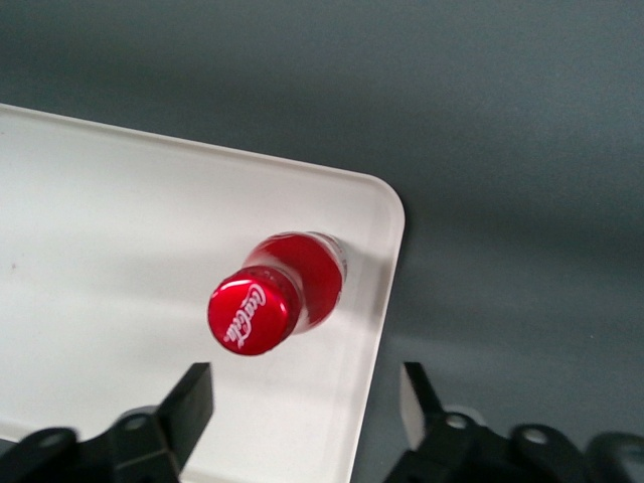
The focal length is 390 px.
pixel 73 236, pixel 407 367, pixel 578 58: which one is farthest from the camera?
pixel 73 236

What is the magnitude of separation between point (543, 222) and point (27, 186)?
41.7 centimetres

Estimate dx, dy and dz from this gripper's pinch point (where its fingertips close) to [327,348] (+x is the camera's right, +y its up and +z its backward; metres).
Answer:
(0.010, -0.031, -0.151)

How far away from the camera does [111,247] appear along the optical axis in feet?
1.034

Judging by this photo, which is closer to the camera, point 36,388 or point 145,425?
point 145,425

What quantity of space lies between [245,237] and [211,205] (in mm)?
37

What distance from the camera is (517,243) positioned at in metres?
0.297

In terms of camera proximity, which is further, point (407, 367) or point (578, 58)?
point (578, 58)

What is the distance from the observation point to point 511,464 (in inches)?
3.53

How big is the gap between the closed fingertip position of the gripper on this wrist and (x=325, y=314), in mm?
40

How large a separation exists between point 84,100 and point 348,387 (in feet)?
1.041

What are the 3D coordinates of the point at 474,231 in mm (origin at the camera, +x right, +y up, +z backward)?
(114, 8, -299)

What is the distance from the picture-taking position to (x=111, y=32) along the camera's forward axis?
31.3 cm

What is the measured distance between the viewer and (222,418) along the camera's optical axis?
0.312m

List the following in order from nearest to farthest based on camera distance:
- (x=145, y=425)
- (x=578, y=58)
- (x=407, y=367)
(x=145, y=425), (x=407, y=367), (x=578, y=58)

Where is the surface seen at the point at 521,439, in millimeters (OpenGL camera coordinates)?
(46, -47, -91)

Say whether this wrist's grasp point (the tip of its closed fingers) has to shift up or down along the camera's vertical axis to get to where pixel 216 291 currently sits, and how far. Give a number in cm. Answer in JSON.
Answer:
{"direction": "up", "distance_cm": 3.7}

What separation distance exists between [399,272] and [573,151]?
16.1cm

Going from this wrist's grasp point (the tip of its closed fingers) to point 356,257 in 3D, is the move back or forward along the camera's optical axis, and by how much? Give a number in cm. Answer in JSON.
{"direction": "forward", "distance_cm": 14.9}

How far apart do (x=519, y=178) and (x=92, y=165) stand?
0.341 metres

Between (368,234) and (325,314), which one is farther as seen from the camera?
(368,234)

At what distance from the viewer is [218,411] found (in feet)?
1.023

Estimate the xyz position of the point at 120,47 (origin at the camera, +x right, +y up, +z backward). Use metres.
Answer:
(-0.168, 0.158, -0.313)

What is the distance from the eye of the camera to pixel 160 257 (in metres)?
0.313

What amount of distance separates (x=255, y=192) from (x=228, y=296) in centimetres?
19.5

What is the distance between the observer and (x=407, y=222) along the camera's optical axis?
0.302 m

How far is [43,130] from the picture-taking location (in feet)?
1.040
